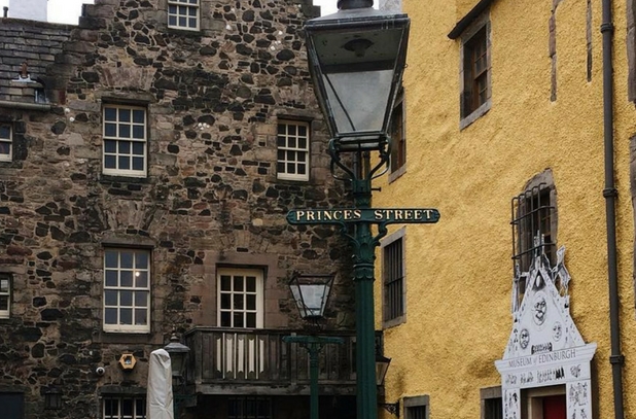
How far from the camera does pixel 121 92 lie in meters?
19.3

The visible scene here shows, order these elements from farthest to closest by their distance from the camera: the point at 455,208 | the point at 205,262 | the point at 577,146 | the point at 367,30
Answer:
the point at 205,262 > the point at 455,208 > the point at 577,146 > the point at 367,30

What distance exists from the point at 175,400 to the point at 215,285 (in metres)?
4.00

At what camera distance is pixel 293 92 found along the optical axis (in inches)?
798

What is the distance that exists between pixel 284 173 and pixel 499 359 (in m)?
7.00

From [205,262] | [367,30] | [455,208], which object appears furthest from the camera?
[205,262]

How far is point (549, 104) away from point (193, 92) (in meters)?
8.06

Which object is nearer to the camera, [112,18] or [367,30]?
[367,30]

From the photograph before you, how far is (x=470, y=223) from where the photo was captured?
15169mm

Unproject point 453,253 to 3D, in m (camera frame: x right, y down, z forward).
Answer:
(1.76, 0.57, 15.73)

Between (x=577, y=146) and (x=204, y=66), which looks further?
(x=204, y=66)

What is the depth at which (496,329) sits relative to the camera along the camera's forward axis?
1426cm

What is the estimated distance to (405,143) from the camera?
58.7 feet

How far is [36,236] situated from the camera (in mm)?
18594

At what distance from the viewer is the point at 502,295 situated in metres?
14.1

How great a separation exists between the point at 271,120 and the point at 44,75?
12.3 ft

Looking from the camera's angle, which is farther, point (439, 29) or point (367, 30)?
point (439, 29)

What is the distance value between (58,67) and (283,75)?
373cm

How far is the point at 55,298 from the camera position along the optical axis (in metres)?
18.5

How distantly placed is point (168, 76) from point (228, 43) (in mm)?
1195

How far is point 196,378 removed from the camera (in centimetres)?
1774

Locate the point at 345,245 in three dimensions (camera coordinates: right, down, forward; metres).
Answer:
(0.45, 0.60, 20.16)

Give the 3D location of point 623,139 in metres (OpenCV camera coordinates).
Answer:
(2.88, -0.66, 11.46)
